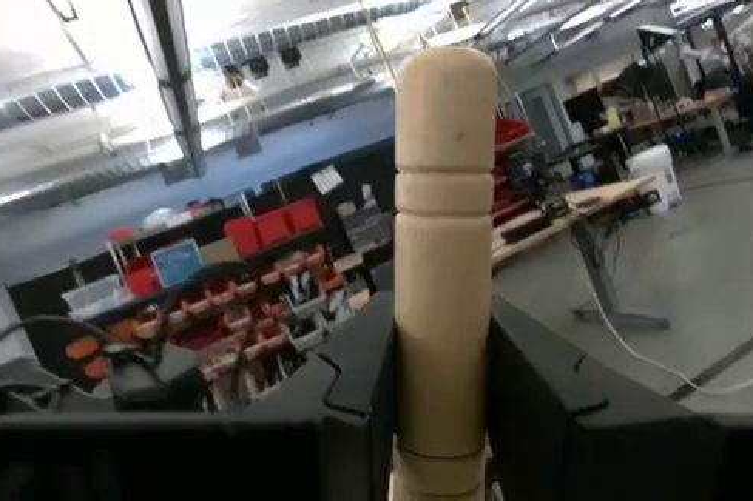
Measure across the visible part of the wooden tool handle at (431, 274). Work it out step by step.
Actual size ≈ 1.6 cm
Opposite edges: (395, 274), (489, 274)
Size in pixels = 489 - 395 = 94 px
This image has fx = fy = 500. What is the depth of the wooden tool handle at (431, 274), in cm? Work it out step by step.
Distance = focal length × actual size / size in pixels = 500 × 1.6 / 94 = 8.5 cm
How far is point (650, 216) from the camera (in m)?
4.875
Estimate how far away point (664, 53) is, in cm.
518.5
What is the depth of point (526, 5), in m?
5.033
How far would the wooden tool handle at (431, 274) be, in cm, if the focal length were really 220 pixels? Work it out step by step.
Distance = focal length × actual size / size in pixels = 220 × 1.6 / 94 = 3.7 cm
